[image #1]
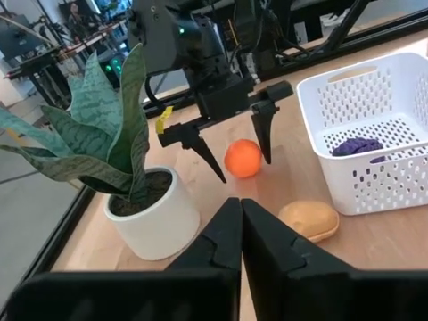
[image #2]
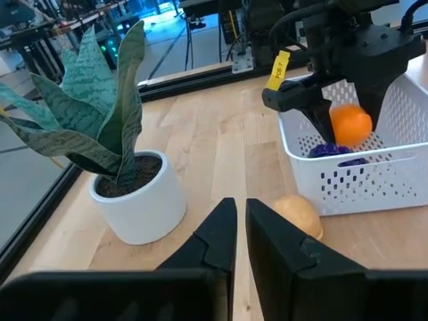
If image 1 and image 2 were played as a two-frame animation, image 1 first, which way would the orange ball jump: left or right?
Right
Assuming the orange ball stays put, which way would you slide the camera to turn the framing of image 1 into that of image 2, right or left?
Left
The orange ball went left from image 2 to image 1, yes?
Yes
